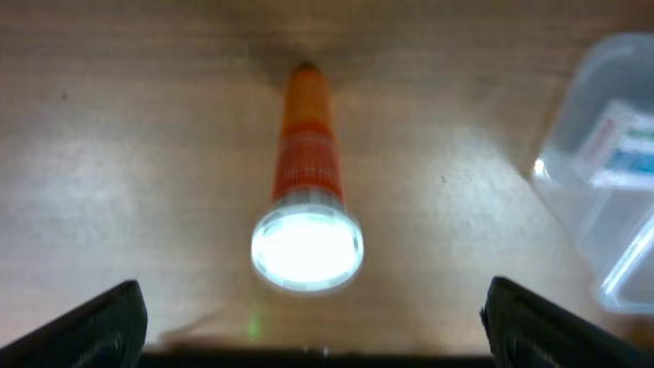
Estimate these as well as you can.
Q1. to reach the container at 599,170 do the jaws go right? Answer yes or no.
A1. yes

Q2. gripper-frame offset to the orange tube?
A2. 0.004 m to the left, 0.019 m up and 0.048 m forward

Q3. Along the approach vector, what's the offset from the TCP to the container at 599,170?
A3. 0.131 m

